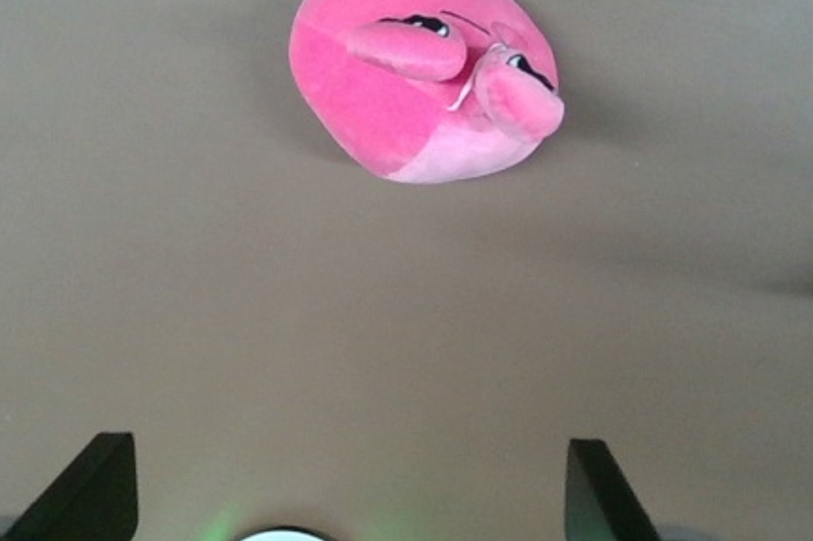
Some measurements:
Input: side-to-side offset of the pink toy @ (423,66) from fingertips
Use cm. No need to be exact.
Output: 2 to the right
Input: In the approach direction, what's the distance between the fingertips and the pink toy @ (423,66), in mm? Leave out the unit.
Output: 223
